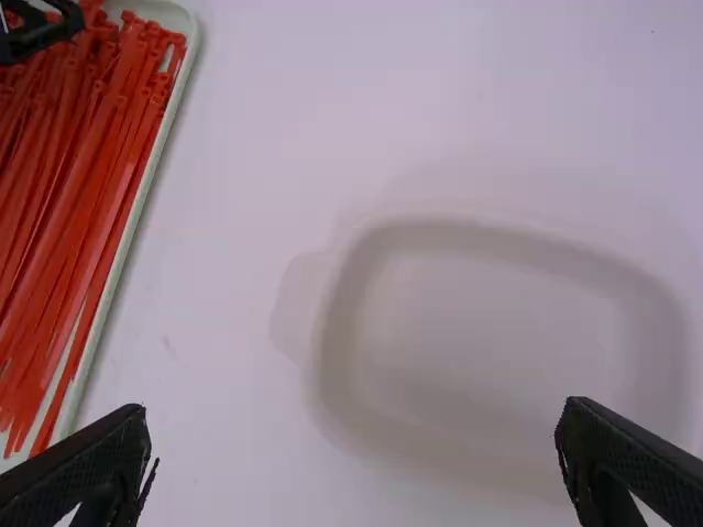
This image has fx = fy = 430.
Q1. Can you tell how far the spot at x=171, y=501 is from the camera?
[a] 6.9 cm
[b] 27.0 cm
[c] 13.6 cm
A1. b

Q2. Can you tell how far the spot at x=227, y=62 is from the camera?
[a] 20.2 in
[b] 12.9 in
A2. b

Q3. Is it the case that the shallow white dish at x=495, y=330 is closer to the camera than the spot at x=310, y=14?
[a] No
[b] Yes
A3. b

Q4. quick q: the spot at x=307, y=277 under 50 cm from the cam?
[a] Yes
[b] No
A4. a

